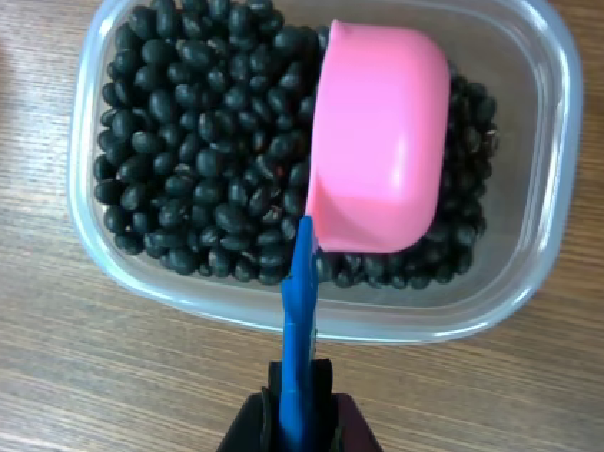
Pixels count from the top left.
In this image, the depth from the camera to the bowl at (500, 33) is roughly 14.6 cm.
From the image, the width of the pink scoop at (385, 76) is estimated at 3.8 cm.
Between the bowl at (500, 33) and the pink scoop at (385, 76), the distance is 4.5 cm.
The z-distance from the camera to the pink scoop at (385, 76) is 13.2 cm.
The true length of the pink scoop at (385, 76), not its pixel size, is 6.7 cm.
